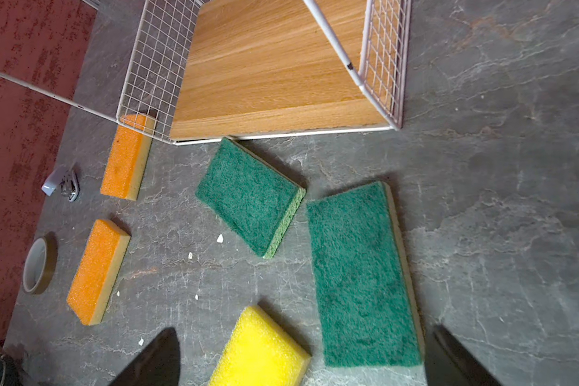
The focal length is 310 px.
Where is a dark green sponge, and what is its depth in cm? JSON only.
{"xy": [372, 334], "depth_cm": 21.5}
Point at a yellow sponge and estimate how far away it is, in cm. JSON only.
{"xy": [261, 367], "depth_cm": 25.6}
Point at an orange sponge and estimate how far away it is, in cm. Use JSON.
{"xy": [128, 156], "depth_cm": 44.6}
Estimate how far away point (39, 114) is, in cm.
67.4
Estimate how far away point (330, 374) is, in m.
0.245
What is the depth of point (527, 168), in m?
0.204
